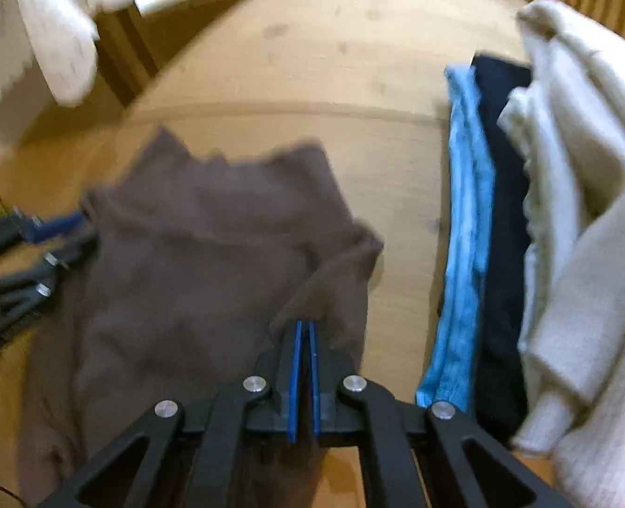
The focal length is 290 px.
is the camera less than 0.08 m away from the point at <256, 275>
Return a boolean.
false
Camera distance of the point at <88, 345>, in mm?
121 mm
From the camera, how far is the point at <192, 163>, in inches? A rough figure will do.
7 in
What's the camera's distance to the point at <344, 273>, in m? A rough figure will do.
0.13 m
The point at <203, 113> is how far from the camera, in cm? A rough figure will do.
20 cm
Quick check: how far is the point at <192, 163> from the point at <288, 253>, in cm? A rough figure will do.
10 cm
